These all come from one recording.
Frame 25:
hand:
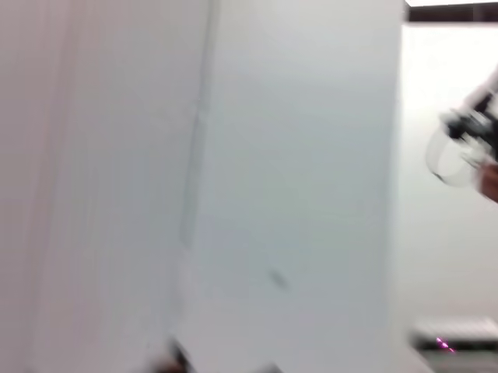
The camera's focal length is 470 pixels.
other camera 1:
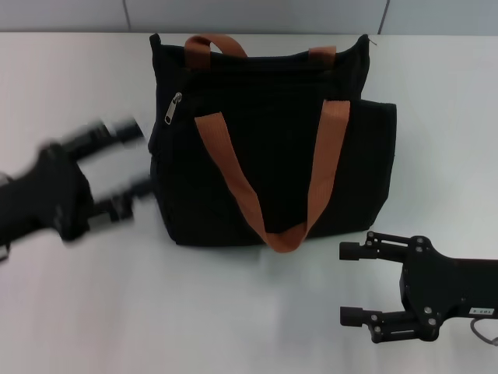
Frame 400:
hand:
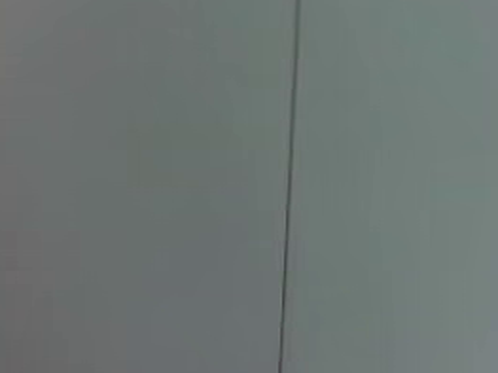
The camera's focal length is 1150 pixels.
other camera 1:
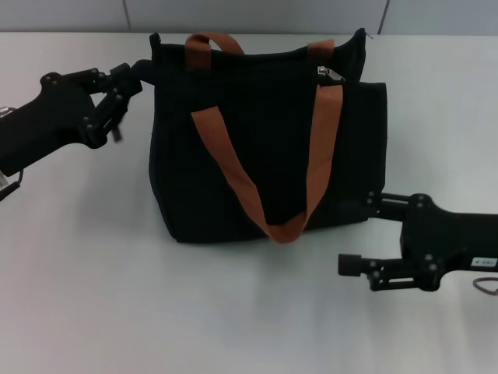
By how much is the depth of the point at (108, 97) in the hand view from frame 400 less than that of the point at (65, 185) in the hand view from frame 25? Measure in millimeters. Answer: 140 millimeters
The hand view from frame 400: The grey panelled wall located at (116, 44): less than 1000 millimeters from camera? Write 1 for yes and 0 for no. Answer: 1
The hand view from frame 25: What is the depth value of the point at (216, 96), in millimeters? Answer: 935 millimeters
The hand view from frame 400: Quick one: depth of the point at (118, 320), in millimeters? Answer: 534 millimeters
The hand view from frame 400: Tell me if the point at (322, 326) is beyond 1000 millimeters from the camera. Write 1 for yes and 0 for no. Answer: 0
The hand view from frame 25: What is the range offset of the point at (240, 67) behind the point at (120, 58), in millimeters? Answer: 181 millimeters
